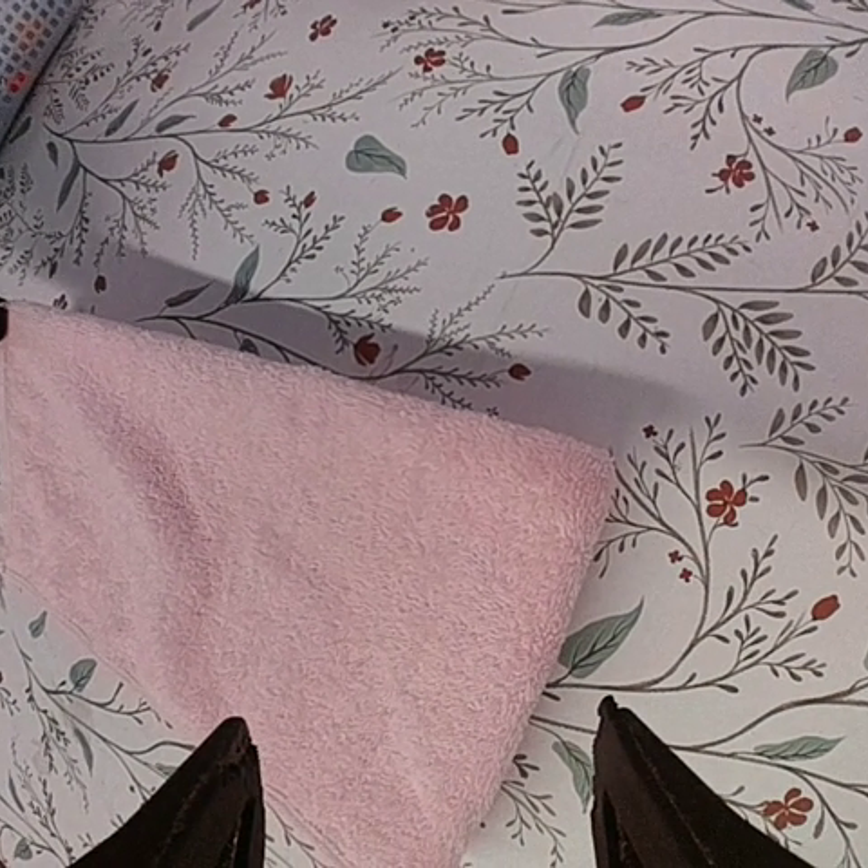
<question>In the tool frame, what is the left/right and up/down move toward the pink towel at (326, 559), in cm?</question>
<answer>Left by 3.2 cm, down by 3.7 cm.</answer>
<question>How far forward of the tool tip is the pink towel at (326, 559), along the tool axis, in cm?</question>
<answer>Around 10.1 cm.</answer>
